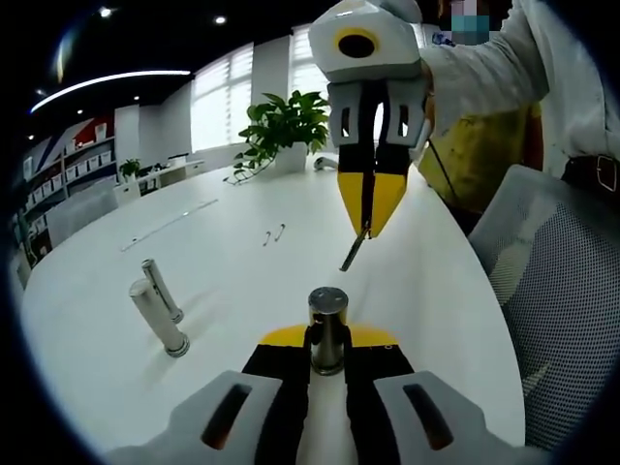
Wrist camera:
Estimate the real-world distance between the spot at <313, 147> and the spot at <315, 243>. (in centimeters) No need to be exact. Roughly 73 centimetres
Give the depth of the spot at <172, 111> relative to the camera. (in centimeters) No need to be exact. Roughly 294 centimetres
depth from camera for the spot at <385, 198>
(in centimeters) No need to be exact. Roughly 14 centimetres
